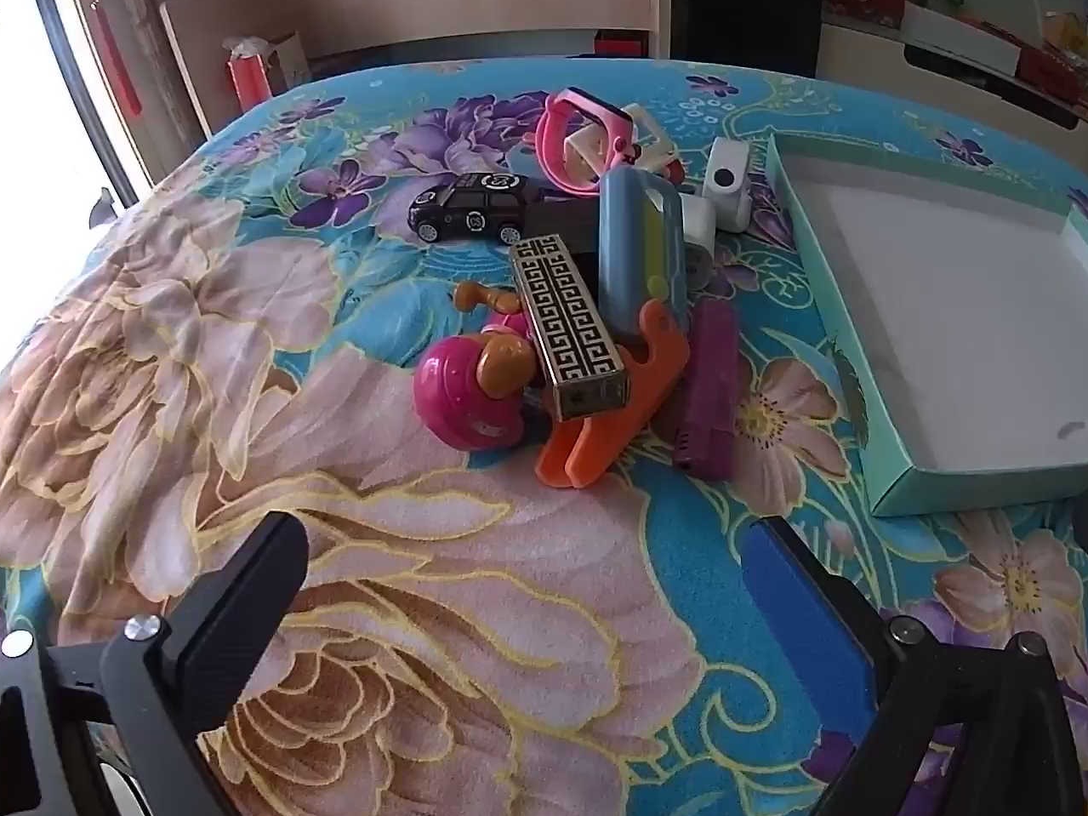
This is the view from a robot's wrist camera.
* **required jaw opening for the patterned harmonica box:** 2 centimeters
* **the patterned harmonica box camera range:** 14 centimeters
* **the pink watch or the purple bar in front:** the purple bar
